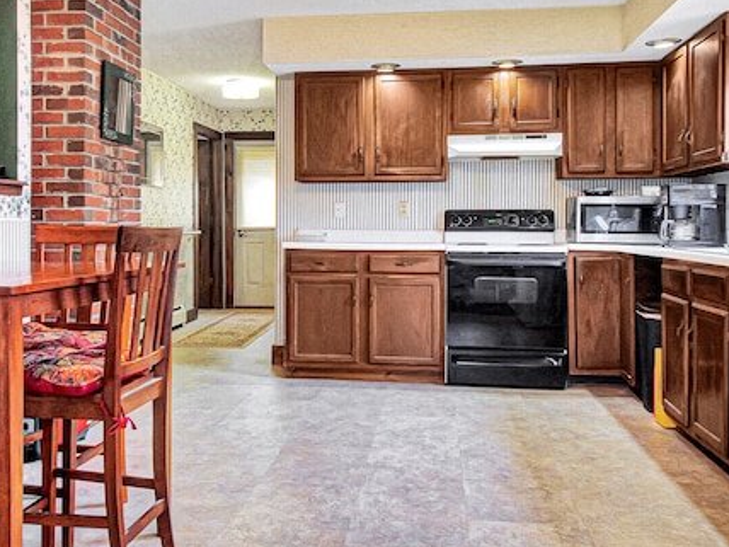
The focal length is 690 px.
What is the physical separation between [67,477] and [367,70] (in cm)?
338

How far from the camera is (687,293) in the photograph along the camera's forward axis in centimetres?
315

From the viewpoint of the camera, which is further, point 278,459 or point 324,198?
point 324,198

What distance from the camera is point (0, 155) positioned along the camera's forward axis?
311 cm

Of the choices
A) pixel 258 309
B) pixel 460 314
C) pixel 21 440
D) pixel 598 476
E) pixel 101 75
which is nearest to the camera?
pixel 21 440

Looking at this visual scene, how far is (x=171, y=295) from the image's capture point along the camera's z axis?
1920 millimetres

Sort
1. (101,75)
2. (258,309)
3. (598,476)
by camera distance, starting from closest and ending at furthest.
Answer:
(598,476)
(101,75)
(258,309)

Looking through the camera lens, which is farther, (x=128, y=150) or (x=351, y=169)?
(x=351, y=169)

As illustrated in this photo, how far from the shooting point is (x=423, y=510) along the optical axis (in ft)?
8.01

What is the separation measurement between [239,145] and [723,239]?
5.42 m

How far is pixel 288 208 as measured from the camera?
4996 mm

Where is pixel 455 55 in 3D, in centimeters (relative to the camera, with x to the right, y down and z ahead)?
(58, -139, 436)

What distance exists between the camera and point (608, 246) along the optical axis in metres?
4.42

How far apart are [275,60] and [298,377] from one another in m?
2.08

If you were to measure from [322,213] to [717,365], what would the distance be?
288 cm

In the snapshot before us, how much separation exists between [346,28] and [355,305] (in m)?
1.80

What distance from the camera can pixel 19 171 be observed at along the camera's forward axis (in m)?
3.16

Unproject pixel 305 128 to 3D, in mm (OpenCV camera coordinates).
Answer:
(-408, -1005, 4730)

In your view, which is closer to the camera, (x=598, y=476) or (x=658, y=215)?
(x=598, y=476)

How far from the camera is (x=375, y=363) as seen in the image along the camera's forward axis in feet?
14.8

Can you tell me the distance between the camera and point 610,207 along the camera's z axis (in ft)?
15.1

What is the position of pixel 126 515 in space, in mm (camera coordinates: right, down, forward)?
(-788, 797, 2322)

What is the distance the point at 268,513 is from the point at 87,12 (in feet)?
8.05
